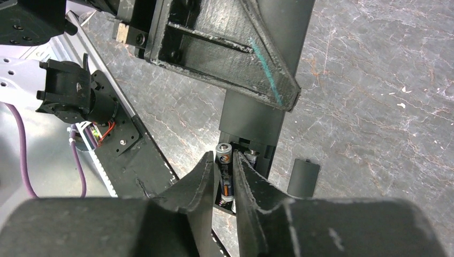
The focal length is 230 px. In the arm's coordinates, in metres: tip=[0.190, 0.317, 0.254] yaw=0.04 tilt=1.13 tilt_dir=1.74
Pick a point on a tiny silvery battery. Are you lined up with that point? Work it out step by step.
Tiny silvery battery: pixel (224, 147)
Spot straight below the gripper: (223, 155)
Error right in the picture ~ 0.002 m
Error up in the picture ~ 0.004 m
Picture right, in the arm's axes = (cos(yaw), sin(yaw)) = (cos(0.04), sin(0.04)) = (0.999, 0.040)
Picture up, in the arm's axes = (-sin(yaw), cos(yaw)) = (-0.040, 0.999)
Move = error right * picture right + error up * picture up = 0.002 * (0.999, 0.040) + 0.004 * (-0.040, 0.999) = (0.002, 0.004) m
Target = tip + move = (0.190, 0.317) + (0.002, 0.004) = (0.192, 0.321) m
Distance to move = sqrt(0.002**2 + 0.004**2) = 0.004 m
Lined up (within 0.02 m)? 0.004 < 0.02, so yes
